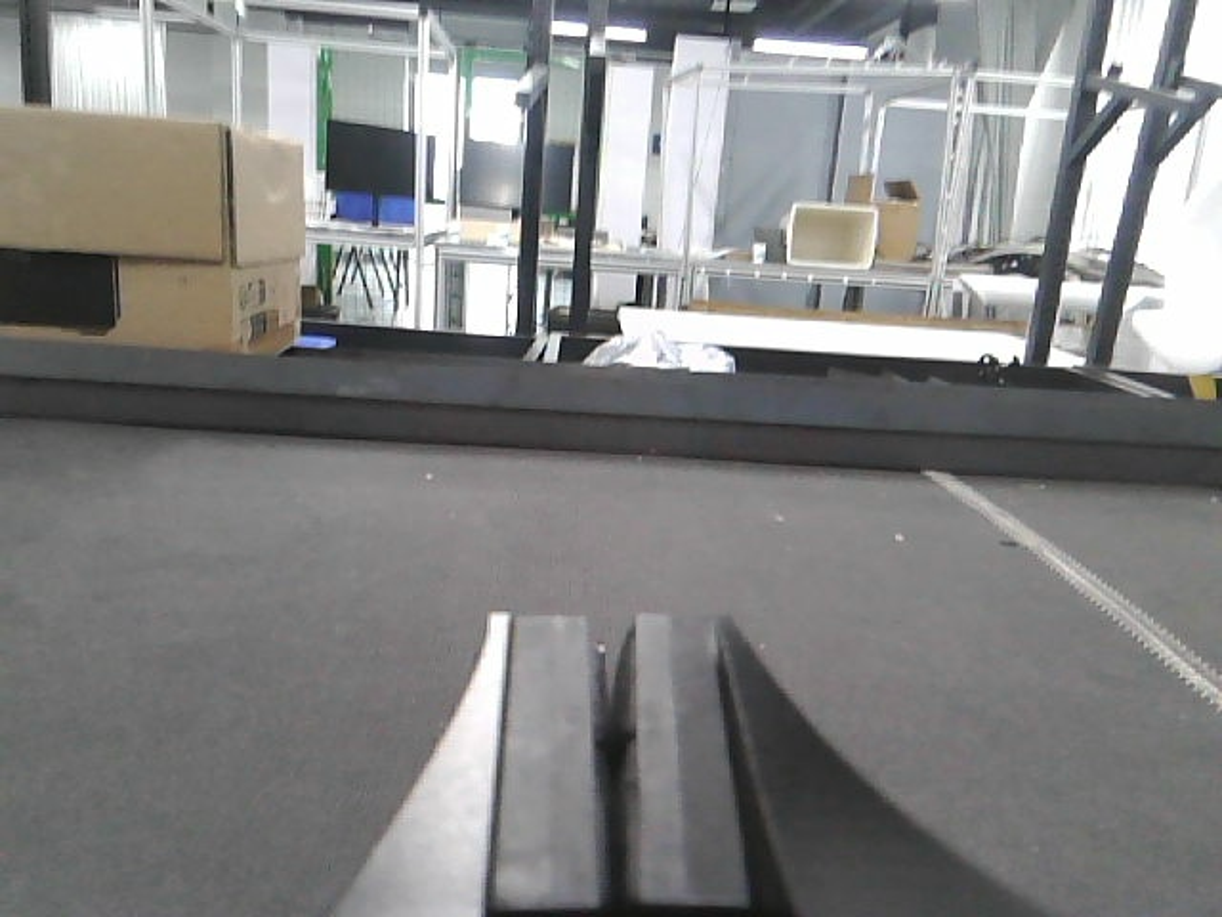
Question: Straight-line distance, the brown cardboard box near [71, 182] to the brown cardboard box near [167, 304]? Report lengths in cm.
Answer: around 13.4 cm

